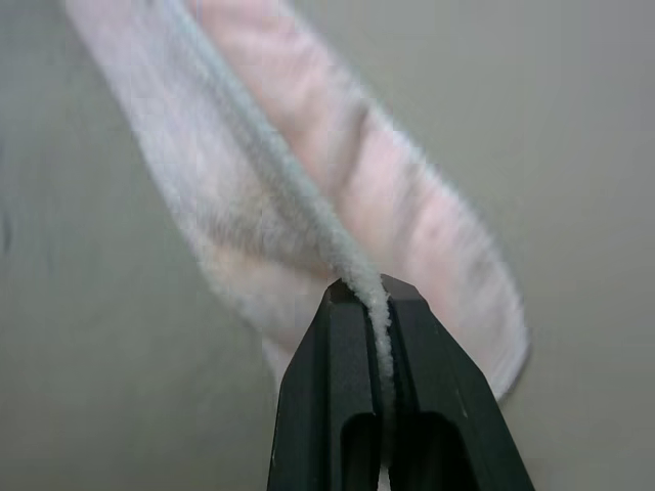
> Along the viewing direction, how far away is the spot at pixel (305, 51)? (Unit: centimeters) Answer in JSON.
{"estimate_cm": 25.5}
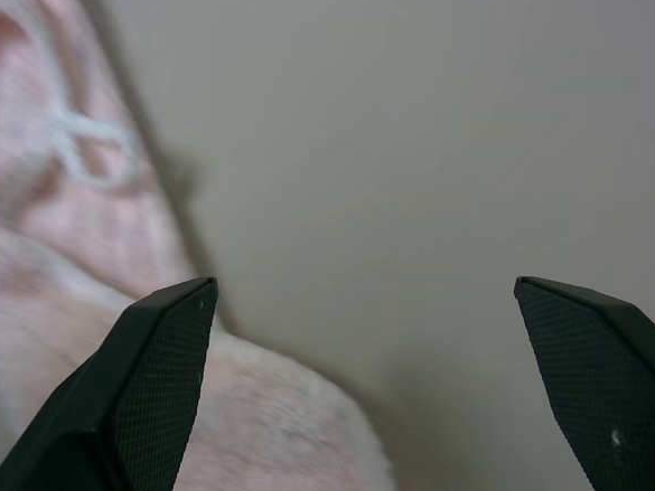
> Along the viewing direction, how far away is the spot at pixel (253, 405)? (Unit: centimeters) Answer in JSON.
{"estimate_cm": 14.3}
